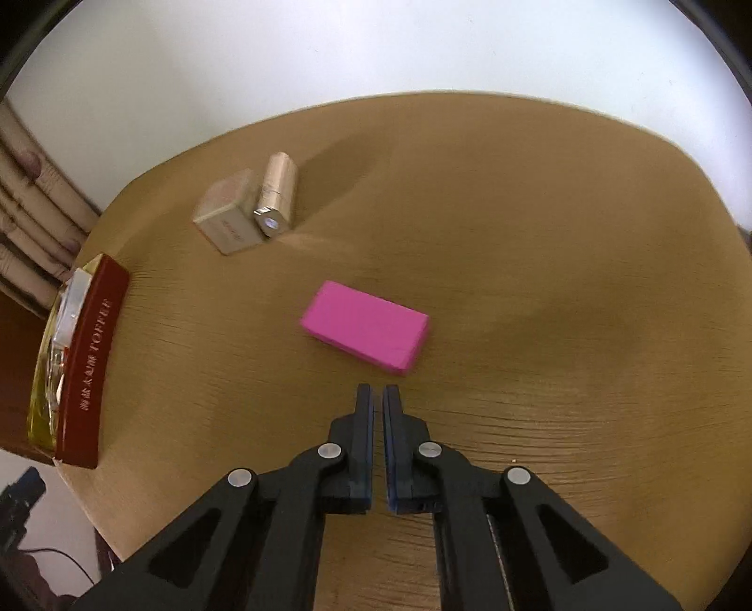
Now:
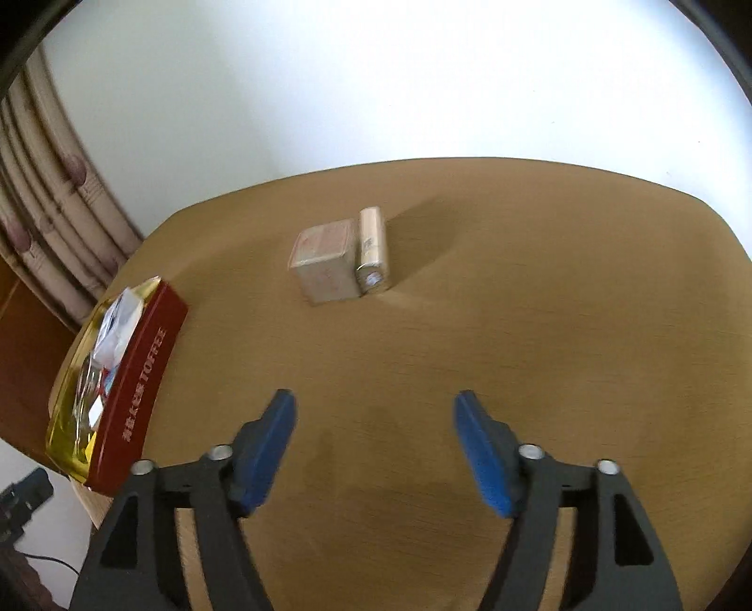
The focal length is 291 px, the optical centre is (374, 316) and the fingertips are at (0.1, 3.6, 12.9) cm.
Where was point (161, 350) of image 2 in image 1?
[108, 320]
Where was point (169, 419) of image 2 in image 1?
[116, 384]
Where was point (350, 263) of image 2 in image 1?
[248, 212]
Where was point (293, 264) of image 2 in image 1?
[194, 219]
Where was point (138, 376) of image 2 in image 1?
[89, 348]
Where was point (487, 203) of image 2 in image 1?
[405, 136]
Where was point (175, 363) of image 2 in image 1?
[119, 332]
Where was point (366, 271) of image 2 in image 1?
[262, 218]
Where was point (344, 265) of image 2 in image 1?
[241, 214]
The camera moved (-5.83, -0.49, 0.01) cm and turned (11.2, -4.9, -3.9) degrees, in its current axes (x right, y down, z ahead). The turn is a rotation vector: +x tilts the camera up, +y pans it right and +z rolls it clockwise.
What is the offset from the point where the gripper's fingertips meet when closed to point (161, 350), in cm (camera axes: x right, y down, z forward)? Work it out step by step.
Match in image 1: (108, 320)
Lens distortion: too large to triangulate
Depth by eye ≈ 24.5 cm
Right of the camera ≈ -22.5 cm
Down from the camera ≈ 3.6 cm
Offset = (right, down, depth) - fingertips = (-22.5, 3.6, 24.5) - (0.1, 3.6, 12.9) = (-22.6, 0.0, 11.6) cm
Between the fingers? no
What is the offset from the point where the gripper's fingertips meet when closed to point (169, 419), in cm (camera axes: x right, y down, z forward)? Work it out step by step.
Match in image 1: (116, 384)
Lens distortion: too large to triangulate
Depth by eye ≈ 20.7 cm
Right of the camera ≈ -19.1 cm
Down from the camera ≈ 9.5 cm
Offset = (right, down, depth) - fingertips = (-19.1, 9.5, 20.7) - (0.1, 3.6, 12.9) = (-19.2, 5.9, 7.8) cm
Between the fingers? no
